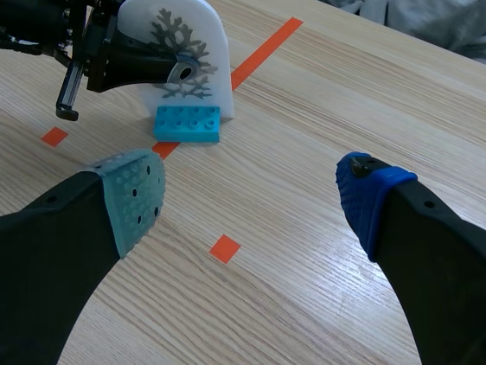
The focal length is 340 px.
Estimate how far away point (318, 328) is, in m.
0.261
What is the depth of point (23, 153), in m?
0.334
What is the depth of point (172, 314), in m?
0.260
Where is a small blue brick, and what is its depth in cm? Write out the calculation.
Position in the image: (186, 125)
Endpoints: (154, 124), (220, 124)
Size in pixels = 220 - 154 = 66 px
Physical size ≈ 6.6 cm
Distance = focal length × physical size / size in pixels = 340 × 6.6 / 66 = 34.0 cm
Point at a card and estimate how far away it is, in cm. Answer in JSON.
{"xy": [174, 6], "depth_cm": 25.6}
